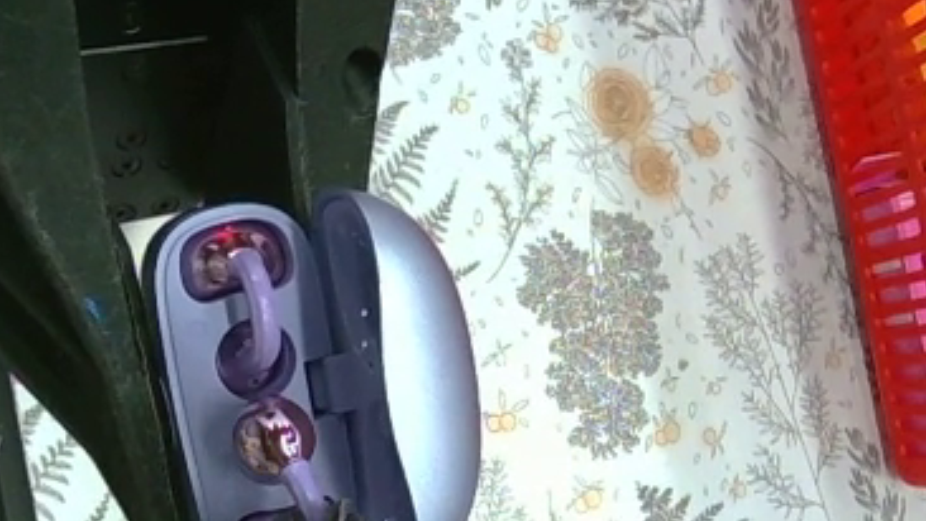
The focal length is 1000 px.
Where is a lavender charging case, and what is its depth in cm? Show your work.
Location: (375, 357)
Edges: (176, 419), (471, 360)
Size in pixels = √((471 - 176)² + (419 - 360)²) = 301 px
Physical size ≈ 4.7 cm
Distance = focal length × physical size / size in pixels = 1000 × 4.7 / 301 = 15.6 cm
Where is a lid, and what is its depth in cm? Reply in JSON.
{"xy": [406, 395], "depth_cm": 14.7}
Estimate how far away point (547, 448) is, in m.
0.505
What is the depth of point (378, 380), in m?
0.148
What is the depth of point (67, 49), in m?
0.142
